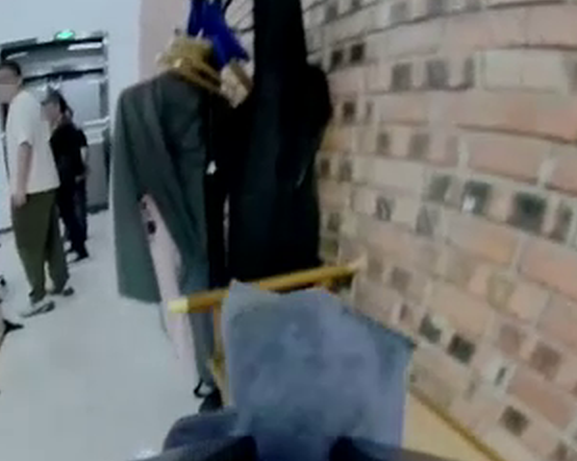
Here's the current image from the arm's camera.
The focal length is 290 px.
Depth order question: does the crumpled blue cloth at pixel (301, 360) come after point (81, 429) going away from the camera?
No
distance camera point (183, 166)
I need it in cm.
77.5 cm
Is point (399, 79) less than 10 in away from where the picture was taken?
No
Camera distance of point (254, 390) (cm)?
8.9 cm
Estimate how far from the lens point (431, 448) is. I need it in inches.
12.2 in
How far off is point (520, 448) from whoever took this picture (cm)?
29.5 cm
